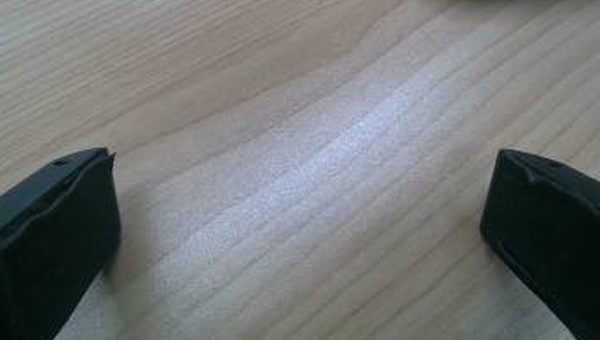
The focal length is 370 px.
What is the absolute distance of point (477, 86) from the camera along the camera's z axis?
0.12 meters

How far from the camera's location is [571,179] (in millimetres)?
72

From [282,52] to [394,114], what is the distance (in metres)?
0.04

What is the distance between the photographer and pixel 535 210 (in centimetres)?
7.5

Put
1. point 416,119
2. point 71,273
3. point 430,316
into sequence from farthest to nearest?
point 416,119 > point 430,316 > point 71,273

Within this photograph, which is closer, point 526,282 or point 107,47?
point 526,282

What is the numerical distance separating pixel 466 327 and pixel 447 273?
1.3 centimetres

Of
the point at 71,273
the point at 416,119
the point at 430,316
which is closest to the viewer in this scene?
the point at 71,273

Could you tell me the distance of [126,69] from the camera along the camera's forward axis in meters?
0.11

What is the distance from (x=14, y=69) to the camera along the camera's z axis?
0.358ft

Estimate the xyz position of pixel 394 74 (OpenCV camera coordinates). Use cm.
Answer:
(2.9, -3.0, 11.8)

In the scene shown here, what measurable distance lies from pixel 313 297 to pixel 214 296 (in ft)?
0.08

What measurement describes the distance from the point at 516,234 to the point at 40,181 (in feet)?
0.31

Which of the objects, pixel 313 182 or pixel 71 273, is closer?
pixel 71 273

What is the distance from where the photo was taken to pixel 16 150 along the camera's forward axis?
100mm

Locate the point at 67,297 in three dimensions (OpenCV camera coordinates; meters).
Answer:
(-0.042, 0.023, 0.065)

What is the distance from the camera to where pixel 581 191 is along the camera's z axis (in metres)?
0.07

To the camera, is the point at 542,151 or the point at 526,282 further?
the point at 542,151

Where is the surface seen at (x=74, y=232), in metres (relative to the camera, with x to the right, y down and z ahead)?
(-0.042, 0.012, 0.066)

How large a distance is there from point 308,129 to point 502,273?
6.3 cm

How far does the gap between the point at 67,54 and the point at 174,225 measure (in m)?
0.07

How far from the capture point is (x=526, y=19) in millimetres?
131

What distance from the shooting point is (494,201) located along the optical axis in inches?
3.39
